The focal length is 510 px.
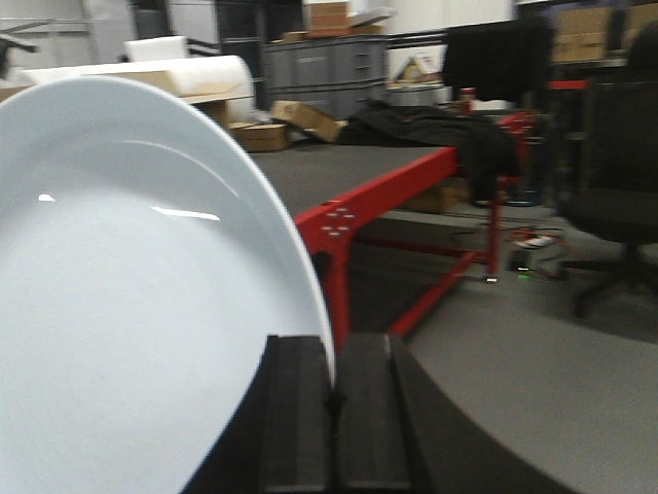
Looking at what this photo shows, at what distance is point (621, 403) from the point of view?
5.233 ft

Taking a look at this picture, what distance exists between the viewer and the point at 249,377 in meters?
0.164

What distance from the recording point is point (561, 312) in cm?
216.5

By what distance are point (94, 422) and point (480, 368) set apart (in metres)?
1.826

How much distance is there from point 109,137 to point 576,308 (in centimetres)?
224.7

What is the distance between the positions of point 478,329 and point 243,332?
6.760ft

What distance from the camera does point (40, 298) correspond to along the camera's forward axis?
0.611 ft

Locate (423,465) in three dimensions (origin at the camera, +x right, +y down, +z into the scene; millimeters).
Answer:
(14, 33, 72)

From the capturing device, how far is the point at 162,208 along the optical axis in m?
0.178

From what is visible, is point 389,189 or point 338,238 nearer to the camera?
point 338,238

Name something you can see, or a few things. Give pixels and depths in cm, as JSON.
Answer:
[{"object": "black chair", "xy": [617, 175], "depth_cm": 227.9}]

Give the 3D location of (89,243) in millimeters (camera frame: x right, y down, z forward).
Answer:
(-85, 5, 186)

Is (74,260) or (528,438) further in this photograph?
(528,438)

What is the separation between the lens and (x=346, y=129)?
210.0cm

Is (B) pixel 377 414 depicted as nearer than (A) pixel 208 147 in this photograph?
Yes

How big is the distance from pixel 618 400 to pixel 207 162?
182.4cm

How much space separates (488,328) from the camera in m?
2.086

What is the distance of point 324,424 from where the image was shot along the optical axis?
8.6 centimetres
